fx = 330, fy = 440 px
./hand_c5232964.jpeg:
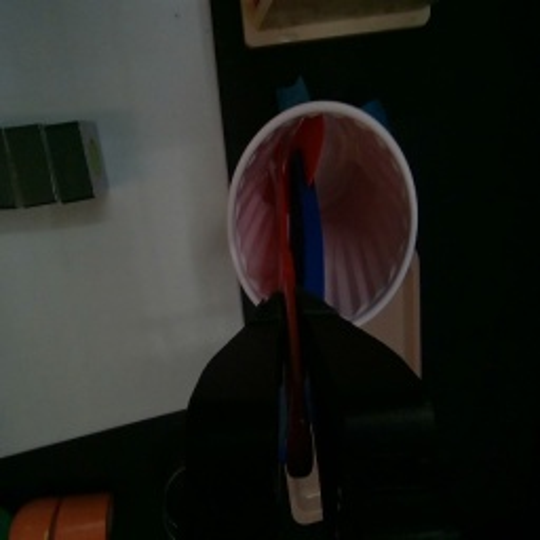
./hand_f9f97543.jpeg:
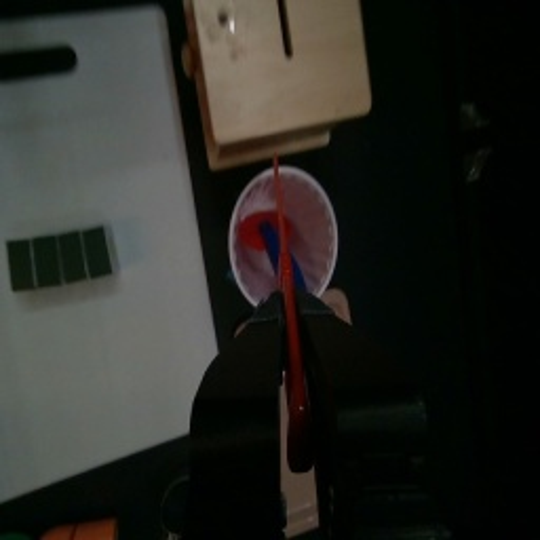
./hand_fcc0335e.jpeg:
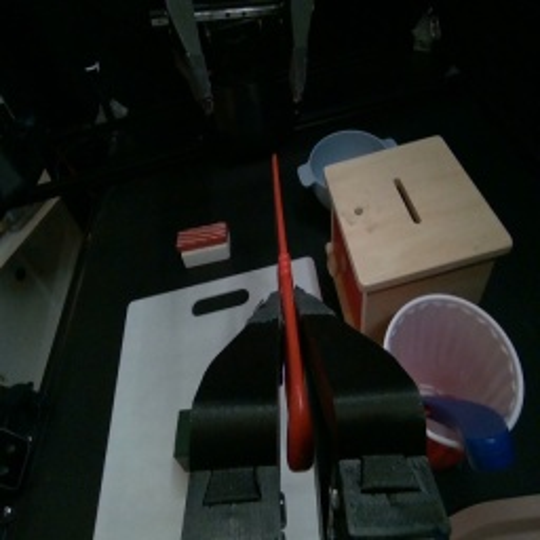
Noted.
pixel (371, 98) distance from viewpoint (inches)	26.1
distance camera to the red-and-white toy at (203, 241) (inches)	19.0
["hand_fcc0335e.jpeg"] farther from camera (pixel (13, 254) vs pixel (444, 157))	pixel (13, 254)
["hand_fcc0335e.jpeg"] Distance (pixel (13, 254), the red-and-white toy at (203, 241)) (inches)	26.0
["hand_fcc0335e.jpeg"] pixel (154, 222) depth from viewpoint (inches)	22.4
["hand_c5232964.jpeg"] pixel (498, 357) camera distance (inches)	15.0
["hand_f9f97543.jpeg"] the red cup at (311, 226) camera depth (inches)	13.2
